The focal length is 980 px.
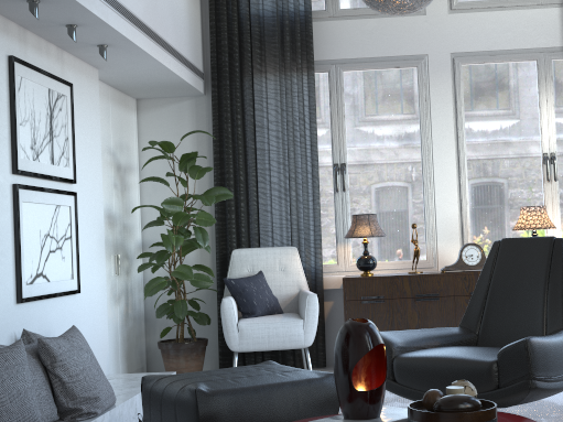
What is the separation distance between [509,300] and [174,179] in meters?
3.11

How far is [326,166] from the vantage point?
669 cm

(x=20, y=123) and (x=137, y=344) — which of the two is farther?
(x=137, y=344)

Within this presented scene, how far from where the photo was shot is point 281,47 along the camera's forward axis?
660 cm

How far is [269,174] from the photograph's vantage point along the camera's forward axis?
6600 millimetres

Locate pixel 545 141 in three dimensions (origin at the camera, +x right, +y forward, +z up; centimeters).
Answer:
(178, 648, 47)

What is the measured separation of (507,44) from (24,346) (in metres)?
3.92

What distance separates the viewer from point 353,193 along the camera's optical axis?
6.66m

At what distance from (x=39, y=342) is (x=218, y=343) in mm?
2632

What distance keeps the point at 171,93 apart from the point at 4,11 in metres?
2.40

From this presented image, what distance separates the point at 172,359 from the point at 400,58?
251 cm

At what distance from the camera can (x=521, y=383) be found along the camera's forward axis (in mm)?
3585

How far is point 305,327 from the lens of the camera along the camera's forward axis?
5890 mm

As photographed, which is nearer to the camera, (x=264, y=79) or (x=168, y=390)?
(x=168, y=390)

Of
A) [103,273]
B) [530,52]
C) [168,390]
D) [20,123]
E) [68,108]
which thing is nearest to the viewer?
[168,390]

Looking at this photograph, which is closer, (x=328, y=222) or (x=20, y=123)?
(x=20, y=123)

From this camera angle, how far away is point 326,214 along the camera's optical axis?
6681mm

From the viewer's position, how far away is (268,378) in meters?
3.46

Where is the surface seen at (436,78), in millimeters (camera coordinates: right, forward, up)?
(1059, 6593, 901)

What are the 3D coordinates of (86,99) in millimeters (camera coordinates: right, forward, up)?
(-1065, 5437, 611)

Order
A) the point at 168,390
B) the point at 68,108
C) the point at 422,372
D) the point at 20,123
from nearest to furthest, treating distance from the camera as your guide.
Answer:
the point at 168,390 → the point at 422,372 → the point at 20,123 → the point at 68,108

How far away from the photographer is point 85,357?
427 centimetres

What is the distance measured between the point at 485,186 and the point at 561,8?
132 cm
